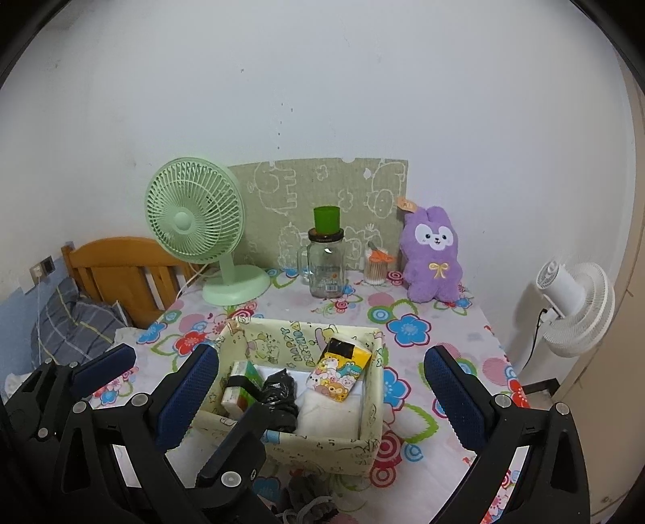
Q1. Which of the white cloth located at x=327, y=411 and the cotton swab pot located at x=377, y=268 is the camera farther from?
[A] the cotton swab pot
[B] the white cloth
A1. [A]

Q2. Please compare the yellow cartoon tissue pack located at x=339, y=375 and the pale yellow fabric storage box located at x=367, y=443 and say which is nearer to the camera.
[A] the pale yellow fabric storage box
[B] the yellow cartoon tissue pack
A2. [A]

Q3. More than 80 cm between the camera and the green desk fan located at x=198, y=230?
[A] Yes
[B] No
A3. [B]

Q4. Is the purple plush rabbit located at x=433, y=258 further away from the camera than the black crumpled bag located at x=278, y=391?
[A] Yes
[B] No
A4. [A]

Q5. If you stretched a string from the white cloth located at x=327, y=411 straight to the cotton swab pot located at x=377, y=268, how long would it be?
[A] 17 cm
[B] 36 cm
A5. [B]

Q6. Say how far the green tissue pack located at x=238, y=387 is from the yellow cartoon tissue pack located at x=339, y=375.
[A] 26 cm
[B] 5 cm
[C] 12 cm
[D] 56 cm
A6. [C]

